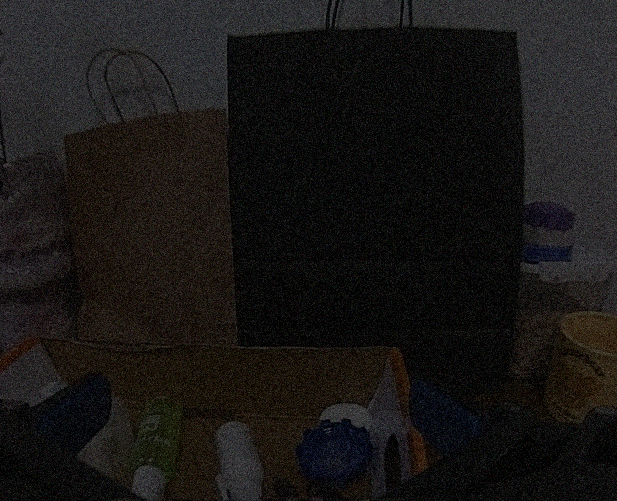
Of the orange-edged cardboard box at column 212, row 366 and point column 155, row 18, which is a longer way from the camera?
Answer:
point column 155, row 18
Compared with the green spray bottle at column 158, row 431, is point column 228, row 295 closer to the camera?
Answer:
no
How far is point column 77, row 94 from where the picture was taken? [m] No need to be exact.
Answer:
0.49 metres
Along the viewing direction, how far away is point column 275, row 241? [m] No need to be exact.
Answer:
0.39 metres
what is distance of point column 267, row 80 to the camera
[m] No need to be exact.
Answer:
0.37 metres
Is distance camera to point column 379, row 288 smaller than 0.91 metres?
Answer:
yes
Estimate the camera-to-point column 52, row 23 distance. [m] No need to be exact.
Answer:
0.47 metres
